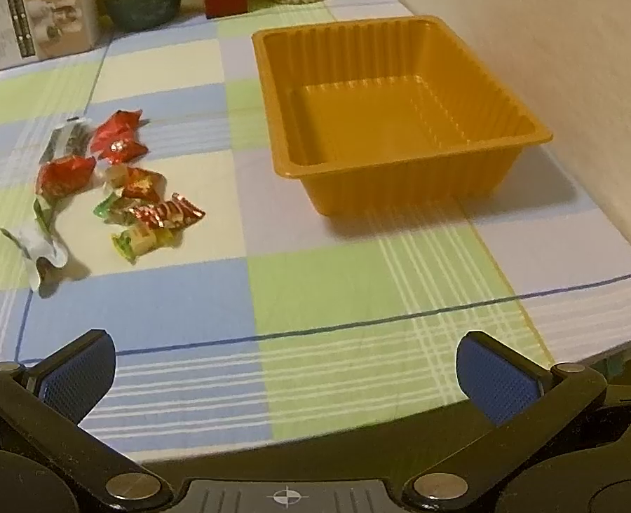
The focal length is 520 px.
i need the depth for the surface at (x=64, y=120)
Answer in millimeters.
561 millimeters.
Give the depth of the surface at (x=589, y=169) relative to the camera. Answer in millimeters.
418 millimeters.
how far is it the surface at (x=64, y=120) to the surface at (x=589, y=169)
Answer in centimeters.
56.9 centimeters.
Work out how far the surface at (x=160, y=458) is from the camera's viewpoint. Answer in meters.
0.278 meters.
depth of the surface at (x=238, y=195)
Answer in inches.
17.4 inches.
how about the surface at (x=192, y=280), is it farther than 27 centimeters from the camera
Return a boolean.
True
